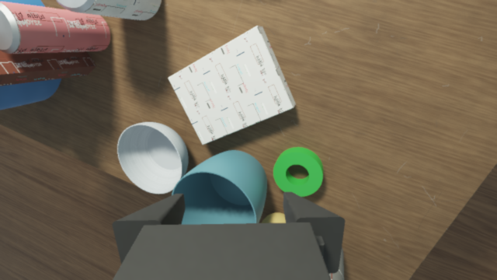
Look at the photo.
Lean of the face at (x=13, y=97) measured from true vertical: 1 deg
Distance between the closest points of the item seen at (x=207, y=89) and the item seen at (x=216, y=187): 2.1 cm
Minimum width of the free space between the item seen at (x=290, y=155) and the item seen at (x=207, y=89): 5.5 cm
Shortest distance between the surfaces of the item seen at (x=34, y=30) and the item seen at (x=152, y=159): 12.3 cm
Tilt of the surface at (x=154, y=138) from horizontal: 0 deg
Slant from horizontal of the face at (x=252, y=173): 84 deg
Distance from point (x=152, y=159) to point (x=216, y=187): 12.1 cm
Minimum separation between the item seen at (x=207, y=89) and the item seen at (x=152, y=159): 2.7 cm
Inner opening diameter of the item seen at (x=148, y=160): 11.1 cm
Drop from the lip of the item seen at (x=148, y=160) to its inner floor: 4.5 cm
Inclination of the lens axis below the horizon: 63 deg
